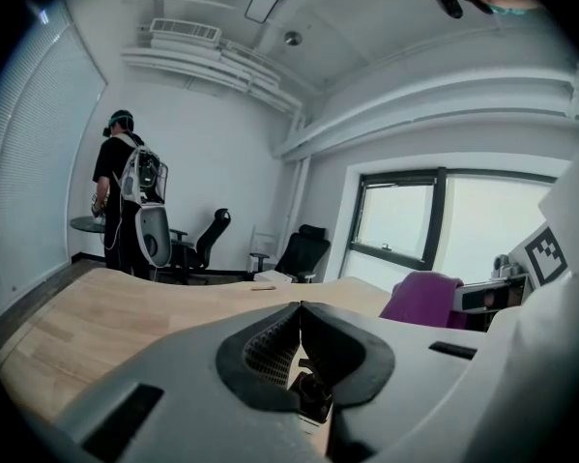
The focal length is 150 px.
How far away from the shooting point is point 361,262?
5.102 feet

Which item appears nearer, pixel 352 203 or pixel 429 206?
pixel 429 206

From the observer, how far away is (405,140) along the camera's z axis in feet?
3.09

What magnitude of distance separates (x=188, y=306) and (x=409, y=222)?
168.4 cm

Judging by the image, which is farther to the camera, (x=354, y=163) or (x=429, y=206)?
(x=354, y=163)

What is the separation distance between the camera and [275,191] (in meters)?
2.25

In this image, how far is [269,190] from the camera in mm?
2196

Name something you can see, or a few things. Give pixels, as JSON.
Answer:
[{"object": "dispenser", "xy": [314, 397]}, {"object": "person", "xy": [126, 207]}]

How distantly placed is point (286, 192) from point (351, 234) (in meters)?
1.23

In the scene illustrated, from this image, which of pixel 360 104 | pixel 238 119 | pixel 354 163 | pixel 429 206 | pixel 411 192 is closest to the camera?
pixel 360 104

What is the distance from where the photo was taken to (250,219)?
83.85 inches

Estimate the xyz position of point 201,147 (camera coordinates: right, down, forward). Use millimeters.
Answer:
(-1178, -1114, 1634)

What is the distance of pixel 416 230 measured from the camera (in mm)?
1101

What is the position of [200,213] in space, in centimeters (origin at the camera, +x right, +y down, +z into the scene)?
(-117.7, -24.1, 177.3)

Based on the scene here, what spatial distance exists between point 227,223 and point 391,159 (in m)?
1.79

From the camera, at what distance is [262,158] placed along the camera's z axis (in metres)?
2.06

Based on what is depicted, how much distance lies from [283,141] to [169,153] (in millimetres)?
1668

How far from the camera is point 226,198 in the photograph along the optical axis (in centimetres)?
191.7
